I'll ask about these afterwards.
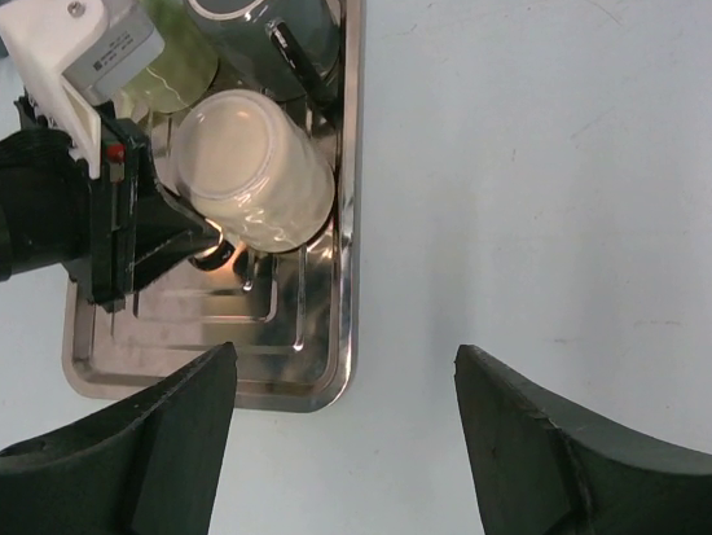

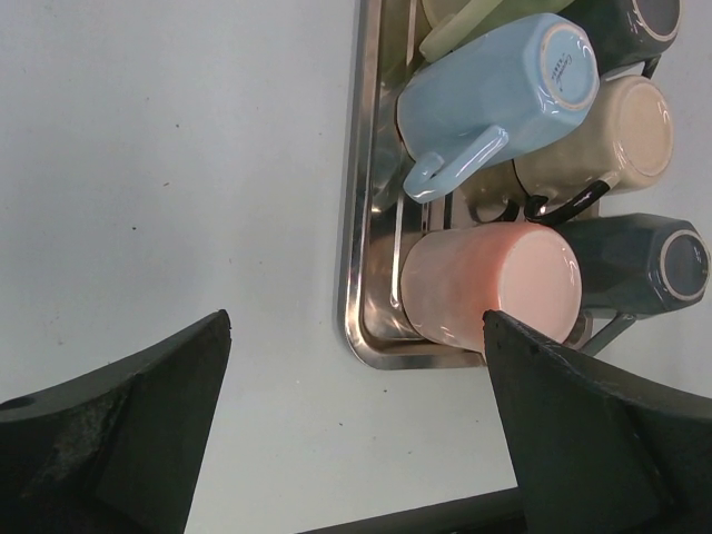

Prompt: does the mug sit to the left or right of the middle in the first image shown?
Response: left

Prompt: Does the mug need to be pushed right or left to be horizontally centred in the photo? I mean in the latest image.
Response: left

